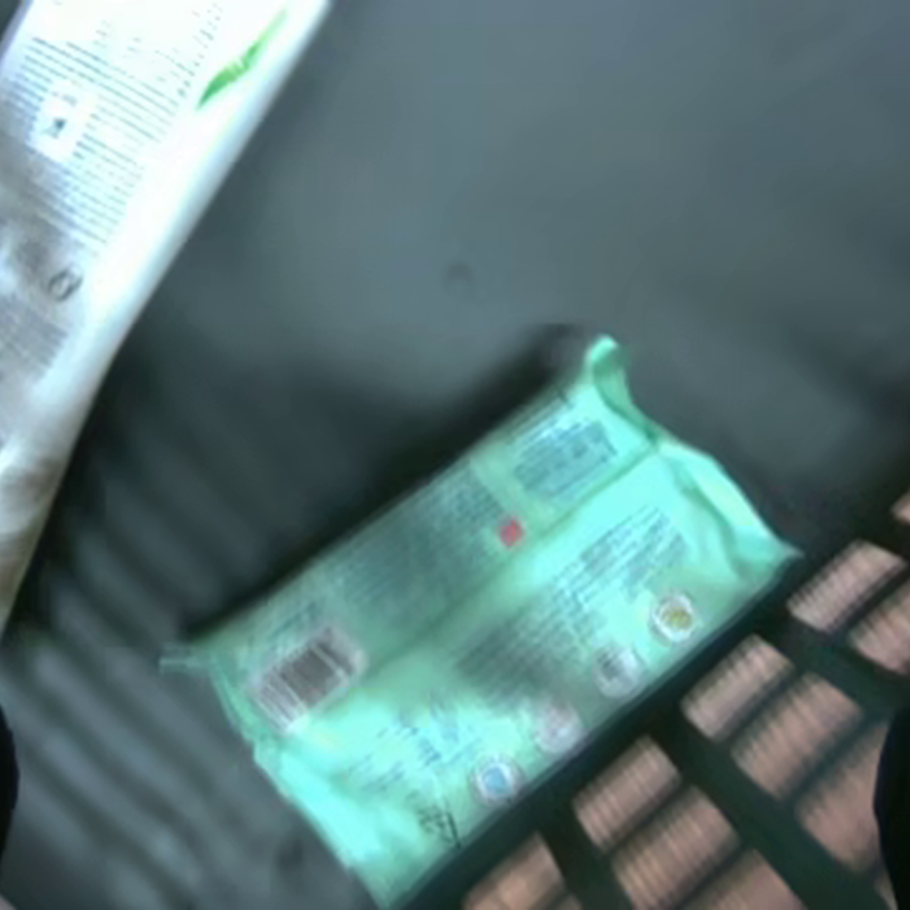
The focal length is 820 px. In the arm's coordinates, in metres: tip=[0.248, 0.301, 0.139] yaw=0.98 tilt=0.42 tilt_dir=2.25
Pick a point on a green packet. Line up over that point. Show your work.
Green packet: pixel (461, 640)
Where the gripper would land: (374, 572)
Error right in the picture: about 0.020 m
Error up in the picture: about -0.015 m
Picture right, in the arm's axes = (cos(yaw), sin(yaw)) = (cos(0.98), sin(0.98)) = (0.557, 0.830)
Picture up, in the arm's axes = (-sin(yaw), cos(yaw)) = (-0.830, 0.557)
Move = error right * picture right + error up * picture up = 0.020 * (0.557, 0.830) + (-0.015) * (-0.830, 0.557) = (0.024, 0.008) m
New position = tip + move = (0.248, 0.301) + (0.024, 0.008) = (0.272, 0.309) m
Distance to move = sqrt(0.024^2 + 0.008^2) = 0.025 m
Lined up already (within 0.02 m)? 0.025 >= 0.02, so no
